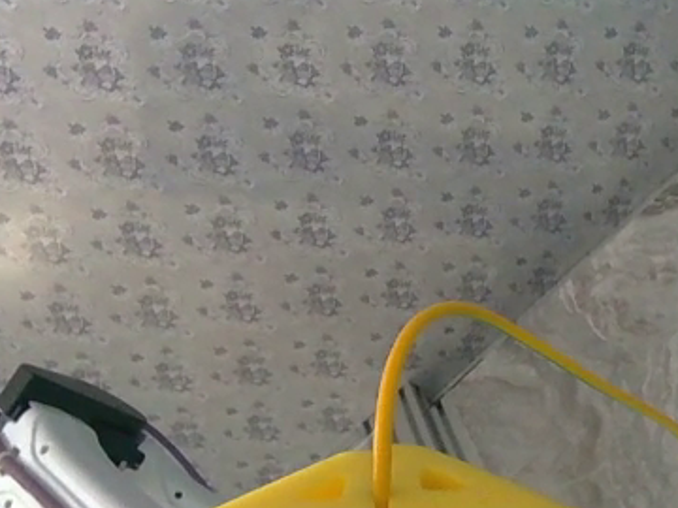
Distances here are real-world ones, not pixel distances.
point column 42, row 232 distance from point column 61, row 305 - 84 mm
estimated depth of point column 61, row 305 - 752 mm
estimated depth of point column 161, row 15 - 628 mm
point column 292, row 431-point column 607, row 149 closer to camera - Point column 607, row 149
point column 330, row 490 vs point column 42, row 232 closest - Point column 330, row 490
